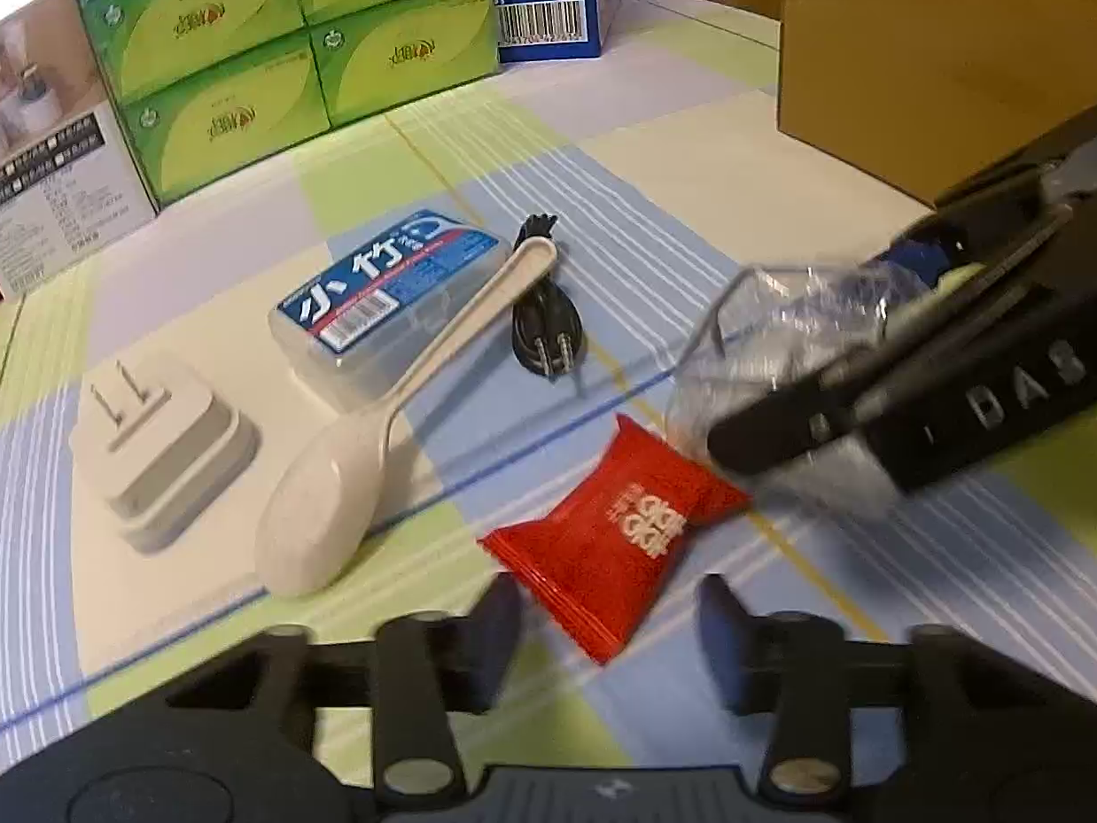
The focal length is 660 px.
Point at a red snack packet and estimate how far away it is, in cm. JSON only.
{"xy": [616, 529], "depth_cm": 17.1}
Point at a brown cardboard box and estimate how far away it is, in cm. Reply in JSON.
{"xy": [935, 75], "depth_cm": 24.3}
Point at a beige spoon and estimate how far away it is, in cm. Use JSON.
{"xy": [332, 474], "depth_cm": 18.0}
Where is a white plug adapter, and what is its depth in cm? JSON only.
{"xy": [165, 447], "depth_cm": 18.0}
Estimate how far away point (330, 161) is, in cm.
35.9
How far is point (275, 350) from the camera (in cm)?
24.7
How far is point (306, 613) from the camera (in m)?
0.17
